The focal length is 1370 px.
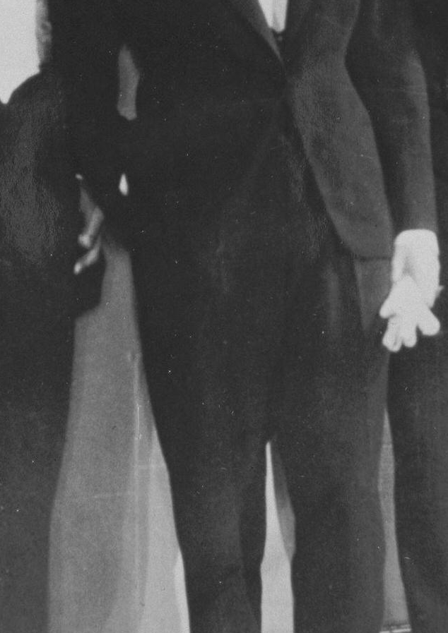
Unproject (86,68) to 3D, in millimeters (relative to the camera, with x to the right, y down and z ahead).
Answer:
(-218, -392, 2137)

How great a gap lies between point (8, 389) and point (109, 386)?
1.11 ft

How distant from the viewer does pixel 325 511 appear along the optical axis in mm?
2208

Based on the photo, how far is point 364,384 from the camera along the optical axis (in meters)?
2.23

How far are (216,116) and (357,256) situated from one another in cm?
32

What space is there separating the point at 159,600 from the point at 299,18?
1.08m

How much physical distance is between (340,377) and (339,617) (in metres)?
0.38

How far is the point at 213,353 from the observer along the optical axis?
7.11ft

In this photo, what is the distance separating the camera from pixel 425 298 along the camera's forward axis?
7.43 feet

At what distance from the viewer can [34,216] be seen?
6.92ft

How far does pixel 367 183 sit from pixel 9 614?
2.91 ft

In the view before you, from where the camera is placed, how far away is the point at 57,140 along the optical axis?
84.2 inches

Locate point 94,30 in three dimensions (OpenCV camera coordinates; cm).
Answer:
(-21, -46, 214)

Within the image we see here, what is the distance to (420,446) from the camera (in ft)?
7.88

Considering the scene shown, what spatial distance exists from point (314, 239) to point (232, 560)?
0.52 metres

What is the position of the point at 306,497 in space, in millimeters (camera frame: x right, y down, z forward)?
(132, 289, 2221)

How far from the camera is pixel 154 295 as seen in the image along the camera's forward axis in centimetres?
220

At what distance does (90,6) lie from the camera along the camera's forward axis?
84.4 inches
